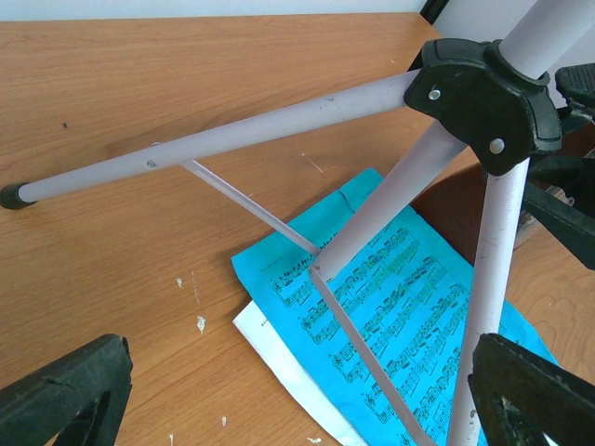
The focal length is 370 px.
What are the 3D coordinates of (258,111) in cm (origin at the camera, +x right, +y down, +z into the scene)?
(-4.2, -13.3, 43.2)

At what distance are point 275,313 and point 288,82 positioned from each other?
0.317 meters

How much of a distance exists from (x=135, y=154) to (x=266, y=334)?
0.165 m

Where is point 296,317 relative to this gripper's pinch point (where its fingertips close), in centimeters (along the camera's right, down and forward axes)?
(0.0, 4.4, 21.4)

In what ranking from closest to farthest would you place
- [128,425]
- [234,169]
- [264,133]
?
[264,133] < [128,425] < [234,169]

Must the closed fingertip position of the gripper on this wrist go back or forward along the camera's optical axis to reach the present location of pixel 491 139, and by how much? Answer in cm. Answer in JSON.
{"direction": "forward", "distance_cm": 4.2}

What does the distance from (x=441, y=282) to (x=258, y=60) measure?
0.360 metres

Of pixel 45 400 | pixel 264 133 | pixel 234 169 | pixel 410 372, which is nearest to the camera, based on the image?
pixel 45 400

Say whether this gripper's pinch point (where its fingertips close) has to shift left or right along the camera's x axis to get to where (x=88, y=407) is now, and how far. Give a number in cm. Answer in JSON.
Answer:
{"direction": "left", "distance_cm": 4.7}

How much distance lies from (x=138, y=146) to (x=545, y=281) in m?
0.490

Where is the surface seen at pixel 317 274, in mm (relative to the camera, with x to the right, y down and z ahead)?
(16, 35, 251)

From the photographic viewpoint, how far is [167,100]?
0.393 metres

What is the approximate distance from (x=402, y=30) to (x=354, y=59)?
191 mm

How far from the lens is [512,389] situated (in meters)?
0.076

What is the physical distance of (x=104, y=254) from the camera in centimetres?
28.6

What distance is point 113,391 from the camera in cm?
8.7

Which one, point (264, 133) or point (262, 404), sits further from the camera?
point (262, 404)

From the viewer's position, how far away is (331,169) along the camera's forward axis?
1.381 ft

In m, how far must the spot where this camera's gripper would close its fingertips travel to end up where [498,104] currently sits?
0.113

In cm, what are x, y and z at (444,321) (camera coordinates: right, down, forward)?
(14.8, 9.5, 35.6)

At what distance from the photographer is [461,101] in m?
0.139

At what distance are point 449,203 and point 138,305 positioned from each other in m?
0.311

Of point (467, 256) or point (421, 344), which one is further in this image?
point (467, 256)

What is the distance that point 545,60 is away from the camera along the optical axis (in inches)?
4.84

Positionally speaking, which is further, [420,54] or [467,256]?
[467,256]

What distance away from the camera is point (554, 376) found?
0.221 feet

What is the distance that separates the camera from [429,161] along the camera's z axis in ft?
0.549
